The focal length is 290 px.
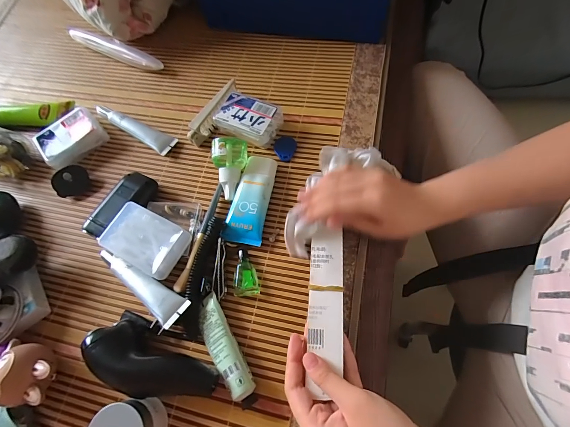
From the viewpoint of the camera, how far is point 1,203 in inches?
15.01

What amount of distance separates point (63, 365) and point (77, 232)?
0.516ft

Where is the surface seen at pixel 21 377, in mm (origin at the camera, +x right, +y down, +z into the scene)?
(-247, 155, 277)

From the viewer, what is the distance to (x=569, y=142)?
1.010ft

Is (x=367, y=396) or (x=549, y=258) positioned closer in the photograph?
(x=367, y=396)

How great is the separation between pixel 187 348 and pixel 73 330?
137 mm

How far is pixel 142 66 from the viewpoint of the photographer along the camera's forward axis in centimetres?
45.9

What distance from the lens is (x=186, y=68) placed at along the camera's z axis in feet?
1.546

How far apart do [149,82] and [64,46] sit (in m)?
0.191

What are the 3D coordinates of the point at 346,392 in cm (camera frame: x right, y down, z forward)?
(5.0, 14.6, 24.0)

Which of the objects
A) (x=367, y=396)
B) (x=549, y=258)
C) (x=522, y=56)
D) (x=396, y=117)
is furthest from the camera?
(x=522, y=56)

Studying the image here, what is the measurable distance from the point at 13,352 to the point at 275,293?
261 mm

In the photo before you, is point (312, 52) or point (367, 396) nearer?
point (367, 396)

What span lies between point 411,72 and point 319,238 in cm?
32.6

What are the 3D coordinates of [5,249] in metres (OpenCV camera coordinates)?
(-0.303, 0.040, 0.320)

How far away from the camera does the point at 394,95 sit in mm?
451

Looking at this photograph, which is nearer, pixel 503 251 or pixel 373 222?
pixel 373 222

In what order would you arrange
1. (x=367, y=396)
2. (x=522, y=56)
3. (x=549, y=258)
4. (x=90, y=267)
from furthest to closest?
(x=522, y=56) → (x=90, y=267) → (x=549, y=258) → (x=367, y=396)

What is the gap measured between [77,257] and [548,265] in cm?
50.8

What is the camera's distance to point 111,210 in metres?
0.360

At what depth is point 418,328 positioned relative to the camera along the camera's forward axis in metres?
0.599

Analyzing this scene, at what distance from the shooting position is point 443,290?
0.514m

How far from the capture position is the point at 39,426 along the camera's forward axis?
0.297m
